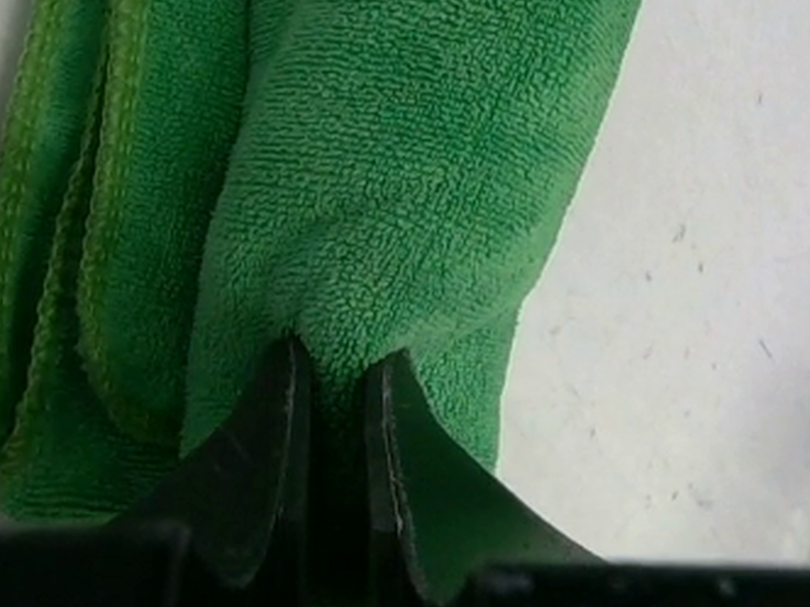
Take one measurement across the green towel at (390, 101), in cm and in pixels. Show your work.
Actual span ≈ 9.1 cm
Edge pixels: (38, 11), (586, 151)
Span in pixels = √((586 - 38)² + (151 - 11)²) = 566 px
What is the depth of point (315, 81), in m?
0.136
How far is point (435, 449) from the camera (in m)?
0.101
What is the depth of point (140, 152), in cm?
15.1
